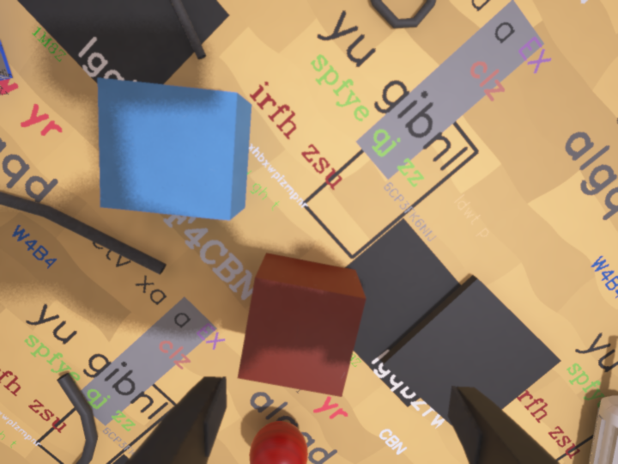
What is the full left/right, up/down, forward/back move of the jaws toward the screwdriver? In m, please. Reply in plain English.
About 0.160 m to the right, 0.071 m down and 0.065 m forward.
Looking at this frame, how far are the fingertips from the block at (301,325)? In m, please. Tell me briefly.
Estimated at 0.040 m.
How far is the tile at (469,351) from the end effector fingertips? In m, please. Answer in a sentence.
I'd put it at 0.109 m.
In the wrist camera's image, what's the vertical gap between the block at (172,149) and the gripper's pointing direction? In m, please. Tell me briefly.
Around 0.089 m up, I think.
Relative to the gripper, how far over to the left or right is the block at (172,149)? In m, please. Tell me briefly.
Roughly 0.070 m to the left for the block at (172,149).
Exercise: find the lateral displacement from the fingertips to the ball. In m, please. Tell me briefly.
Approximately 0.028 m to the left.
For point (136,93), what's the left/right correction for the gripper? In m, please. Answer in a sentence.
It's 0.083 m to the left.
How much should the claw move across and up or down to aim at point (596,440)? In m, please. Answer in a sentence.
The move is 0.158 m to the right and 0.079 m down.
